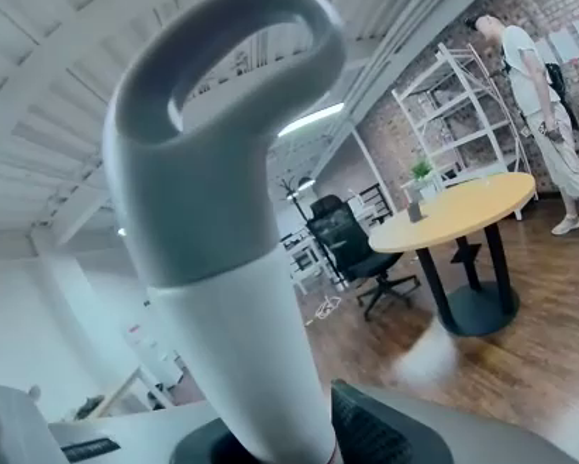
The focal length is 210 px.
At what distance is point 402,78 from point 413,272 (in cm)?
473.1

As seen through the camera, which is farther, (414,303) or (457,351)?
(414,303)

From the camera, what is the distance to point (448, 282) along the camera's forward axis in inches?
90.84

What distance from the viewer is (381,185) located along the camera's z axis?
747.5 centimetres

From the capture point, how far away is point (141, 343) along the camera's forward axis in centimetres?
413.9

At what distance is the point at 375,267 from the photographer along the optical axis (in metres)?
2.34

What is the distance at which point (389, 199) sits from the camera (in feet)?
24.63

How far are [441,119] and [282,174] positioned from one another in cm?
631.6

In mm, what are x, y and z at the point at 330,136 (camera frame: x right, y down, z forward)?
(1591, -3982, 8595)

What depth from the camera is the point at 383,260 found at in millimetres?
2362

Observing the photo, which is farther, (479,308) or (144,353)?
(144,353)

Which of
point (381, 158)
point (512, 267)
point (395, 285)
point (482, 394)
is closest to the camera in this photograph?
point (482, 394)

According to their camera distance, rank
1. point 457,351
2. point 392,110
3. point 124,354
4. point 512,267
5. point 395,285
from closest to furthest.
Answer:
point 457,351, point 512,267, point 395,285, point 124,354, point 392,110

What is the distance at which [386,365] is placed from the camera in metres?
1.69

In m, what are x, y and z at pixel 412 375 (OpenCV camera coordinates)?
(1.051, 1.224, 1.401)

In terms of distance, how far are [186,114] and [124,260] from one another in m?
4.83

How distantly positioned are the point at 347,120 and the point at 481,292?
23.830 ft

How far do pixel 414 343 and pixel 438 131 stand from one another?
4870 millimetres

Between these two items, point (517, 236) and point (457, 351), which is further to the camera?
point (517, 236)

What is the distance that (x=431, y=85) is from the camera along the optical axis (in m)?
3.60

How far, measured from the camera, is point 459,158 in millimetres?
3976

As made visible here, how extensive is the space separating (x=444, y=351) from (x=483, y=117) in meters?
3.38

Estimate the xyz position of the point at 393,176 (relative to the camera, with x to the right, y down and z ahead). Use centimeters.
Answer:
(344.1, -195.3, 674.6)
